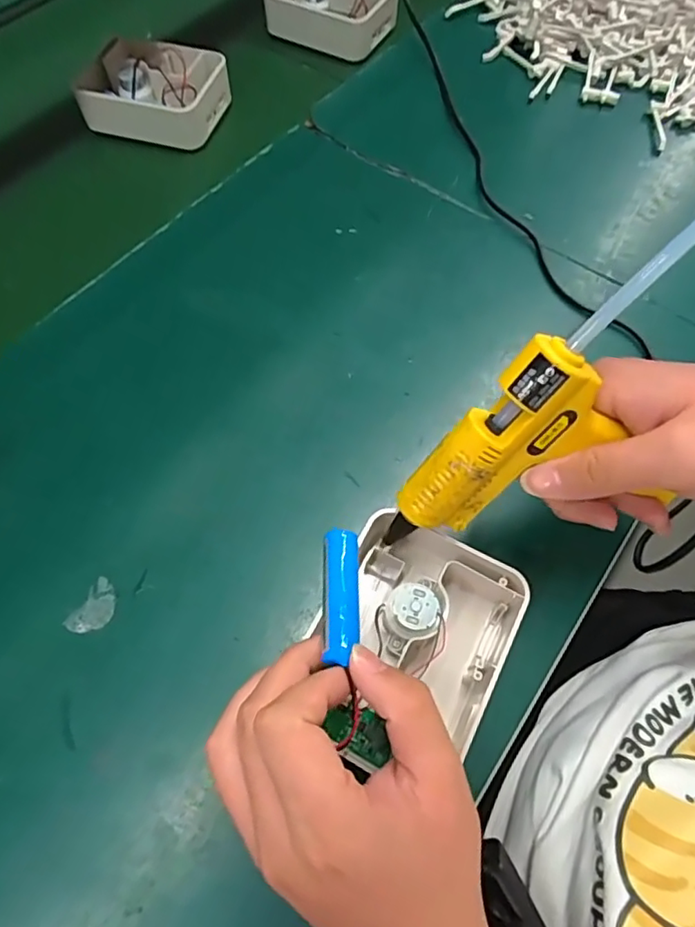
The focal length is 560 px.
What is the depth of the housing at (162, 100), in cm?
54.5
